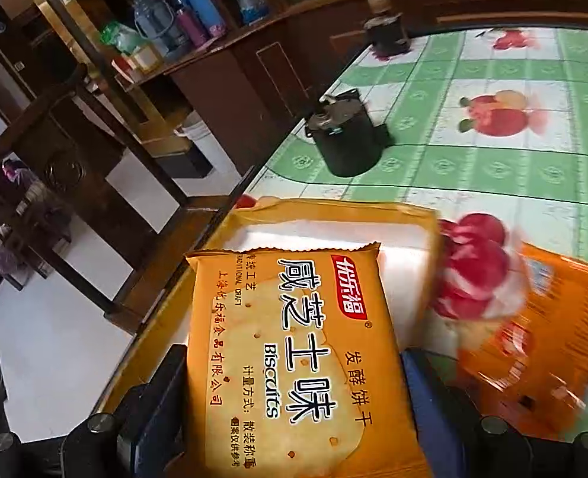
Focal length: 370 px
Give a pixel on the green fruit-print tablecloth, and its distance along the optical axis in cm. (566,130), 25.3 centimetres
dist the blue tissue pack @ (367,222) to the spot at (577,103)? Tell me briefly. There isn't a blue tissue pack in this view.
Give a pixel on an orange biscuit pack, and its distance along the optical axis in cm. (297,373), 10.2 centimetres
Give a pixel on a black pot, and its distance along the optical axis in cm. (347,136), 30.9 centimetres
